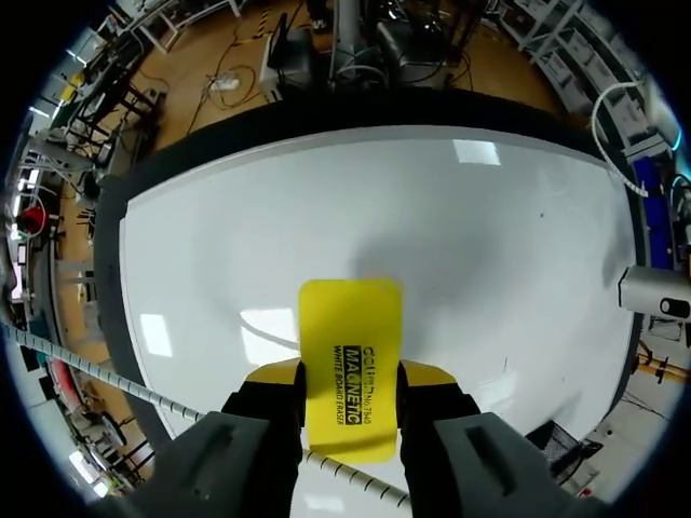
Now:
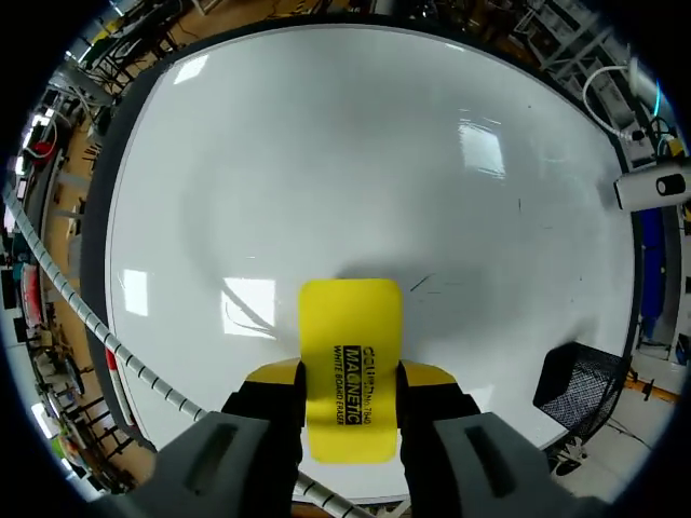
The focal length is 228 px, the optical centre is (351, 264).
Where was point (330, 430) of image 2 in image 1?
moved
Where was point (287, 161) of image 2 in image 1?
hidden
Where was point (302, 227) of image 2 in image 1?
hidden
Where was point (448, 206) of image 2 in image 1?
hidden
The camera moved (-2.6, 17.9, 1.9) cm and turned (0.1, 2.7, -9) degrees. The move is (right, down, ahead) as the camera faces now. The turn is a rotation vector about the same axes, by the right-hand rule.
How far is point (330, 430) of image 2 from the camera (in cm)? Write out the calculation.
Same point in image 1: it moved, so can't triangulate
Estimated depth ≈ 9.2 cm
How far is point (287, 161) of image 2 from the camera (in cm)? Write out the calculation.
Same point in image 1: hidden, so can't triangulate
Estimated depth ≈ 15.9 cm
